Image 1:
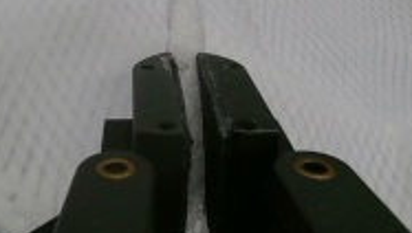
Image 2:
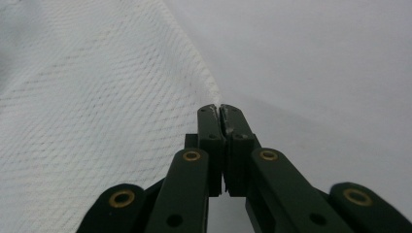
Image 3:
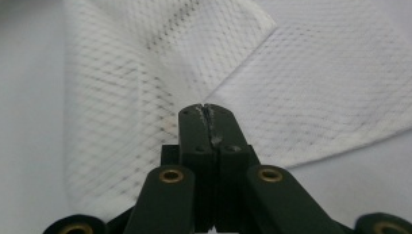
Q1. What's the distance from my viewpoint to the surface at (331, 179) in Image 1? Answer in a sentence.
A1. The surface at (331, 179) in Image 1 appears at a camera distance of 78 mm.

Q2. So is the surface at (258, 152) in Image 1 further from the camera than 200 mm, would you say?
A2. no

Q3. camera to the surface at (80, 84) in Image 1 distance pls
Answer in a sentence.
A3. The range from the camera to the surface at (80, 84) in Image 1 is 173 mm.

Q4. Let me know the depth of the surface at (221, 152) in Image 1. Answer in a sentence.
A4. The surface at (221, 152) in Image 1 is at a depth of 87 mm.

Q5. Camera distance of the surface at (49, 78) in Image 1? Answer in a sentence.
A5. Looking through the camera, the surface at (49, 78) in Image 1 is about 169 mm away.

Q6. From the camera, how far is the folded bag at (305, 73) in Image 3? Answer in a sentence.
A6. The folded bag at (305, 73) in Image 3 sits 208 mm from the camera.

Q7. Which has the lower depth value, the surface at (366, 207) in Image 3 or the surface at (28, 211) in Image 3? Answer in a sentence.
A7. Comparing the surface at (366, 207) in Image 3 and the surface at (28, 211) in Image 3, the smaller distance from the camera belongs to the surface at (366, 207) in Image 3.

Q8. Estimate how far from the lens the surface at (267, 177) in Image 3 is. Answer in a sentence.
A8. The camera sees the surface at (267, 177) in Image 3 at a depth of 74 mm.

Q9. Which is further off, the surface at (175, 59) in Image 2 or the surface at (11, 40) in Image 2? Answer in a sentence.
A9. Comparing the surface at (175, 59) in Image 2 with the surface at (11, 40) in Image 2, the object at greater depth is the surface at (11, 40) in Image 2.

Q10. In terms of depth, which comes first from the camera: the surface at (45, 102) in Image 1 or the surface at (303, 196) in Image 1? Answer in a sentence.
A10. Comparing the surface at (45, 102) in Image 1 with the surface at (303, 196) in Image 1, the nearer to the camera is the surface at (303, 196) in Image 1.

